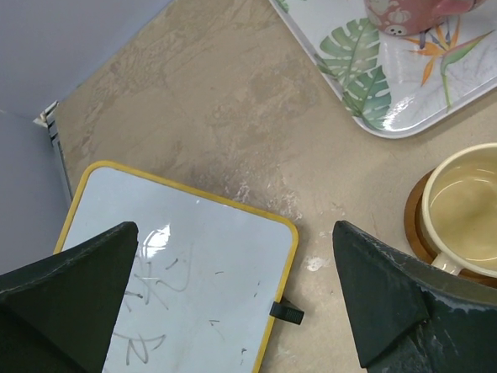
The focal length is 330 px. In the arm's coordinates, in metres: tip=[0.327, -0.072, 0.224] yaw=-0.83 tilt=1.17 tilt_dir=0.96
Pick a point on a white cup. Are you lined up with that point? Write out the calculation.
White cup: at (469, 199)
Going straight down, the gripper lands at: (333, 252)
Error right in the image ≈ 0.119 m
Error up in the image ≈ 0.039 m
Image right, in the arm's axes = (cos(yaw), sin(yaw)) = (cos(-0.83), sin(-0.83)) = (0.675, -0.738)
Image up, in the arm's axes = (-sin(yaw), cos(yaw)) = (0.738, 0.675)
Move = error right · image right + error up · image up = 0.119 · (0.675, -0.738) + 0.039 · (0.738, 0.675) = (0.109, -0.061) m
Goal = tip + move = (0.327, -0.072) + (0.109, -0.061) = (0.436, -0.133) m
Distance to move = √(0.109² + (-0.061)²) = 0.125 m
Lined up (within 0.02 m)? 0.125 ≥ 0.02, so no
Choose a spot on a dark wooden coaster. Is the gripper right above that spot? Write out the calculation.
Dark wooden coaster: at (420, 247)
Going straight down, the gripper lands at: (333, 252)
Error right in the image ≈ 0.078 m
Error up in the image ≈ 0.002 m
Image right, in the arm's axes = (cos(yaw), sin(yaw)) = (cos(-0.83), sin(-0.83)) = (0.675, -0.738)
Image up, in the arm's axes = (-sin(yaw), cos(yaw)) = (0.738, 0.675)
Move = error right · image right + error up · image up = 0.078 · (0.675, -0.738) + 0.002 · (0.738, 0.675) = (0.054, -0.056) m
Goal = tip + move = (0.327, -0.072) + (0.054, -0.056) = (0.381, -0.128) m
Distance to move = √(0.054² + (-0.056)²) = 0.078 m
Lined up (within 0.02 m)? 0.078 ≥ 0.02, so no
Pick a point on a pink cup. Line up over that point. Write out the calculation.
Pink cup: at (408, 0)
Going straight down, the gripper lands at: (333, 252)
Error right in the image ≈ 0.096 m
Error up in the image ≈ 0.205 m
Image right, in the arm's axes = (cos(yaw), sin(yaw)) = (cos(-0.83), sin(-0.83)) = (0.675, -0.738)
Image up, in the arm's axes = (-sin(yaw), cos(yaw)) = (0.738, 0.675)
Move = error right · image right + error up · image up = 0.096 · (0.675, -0.738) + 0.205 · (0.738, 0.675) = (0.216, 0.068) m
Goal = tip + move = (0.327, -0.072) + (0.216, 0.068) = (0.543, -0.004) m
Distance to move = √(0.216² + 0.068²) = 0.226 m
Lined up to begin with (within 0.02 m)? 0.226 ≥ 0.02, so no
